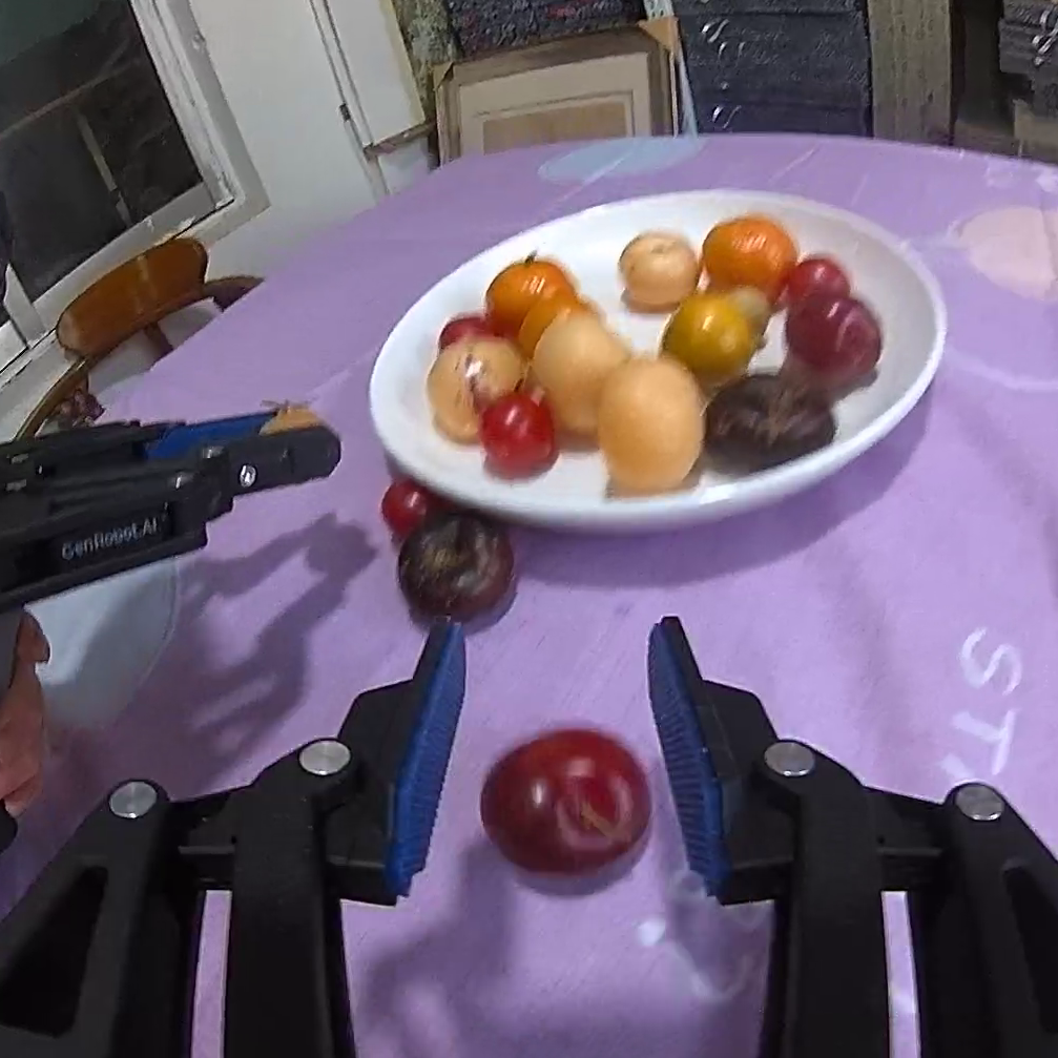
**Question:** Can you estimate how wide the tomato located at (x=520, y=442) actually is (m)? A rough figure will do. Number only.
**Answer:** 0.03

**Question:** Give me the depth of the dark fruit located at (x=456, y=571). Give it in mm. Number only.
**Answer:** 212

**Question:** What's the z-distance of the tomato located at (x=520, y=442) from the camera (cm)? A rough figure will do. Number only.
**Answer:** 24

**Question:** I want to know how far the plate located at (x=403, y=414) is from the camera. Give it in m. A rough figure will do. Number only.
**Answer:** 0.27

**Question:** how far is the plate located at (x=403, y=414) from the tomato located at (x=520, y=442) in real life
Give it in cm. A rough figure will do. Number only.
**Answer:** 6

